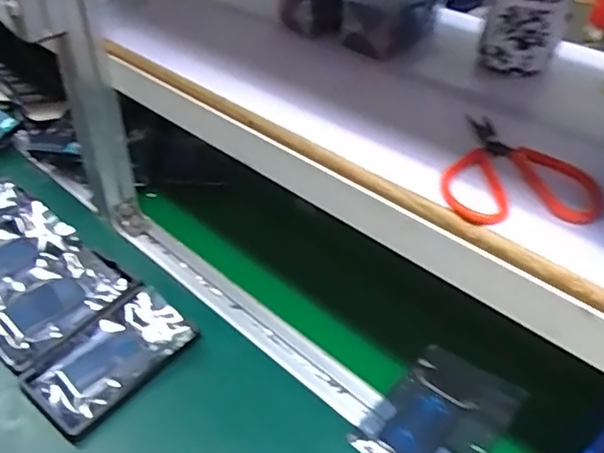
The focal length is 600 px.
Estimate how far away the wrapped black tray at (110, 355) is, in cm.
58.7
